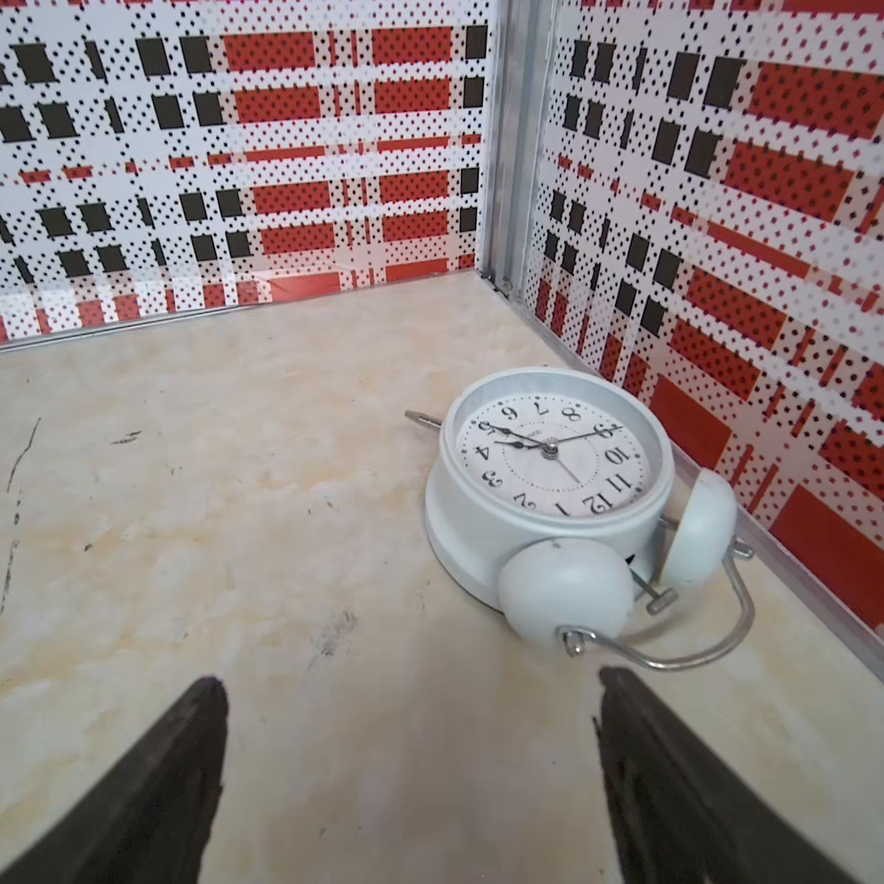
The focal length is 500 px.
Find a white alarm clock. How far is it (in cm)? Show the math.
Location: (552, 471)
Opposite edges: (431, 546), (734, 497)
Apparent size = sqrt((734 - 431)^2 + (546 - 497)^2) = 307 px
True size ≈ 12.8 cm
Depth = focal length * true size / apparent size = 500 * 12.8 / 307 = 20.8 cm
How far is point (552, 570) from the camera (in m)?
0.18
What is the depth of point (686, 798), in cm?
6.7
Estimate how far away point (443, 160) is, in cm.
46.8
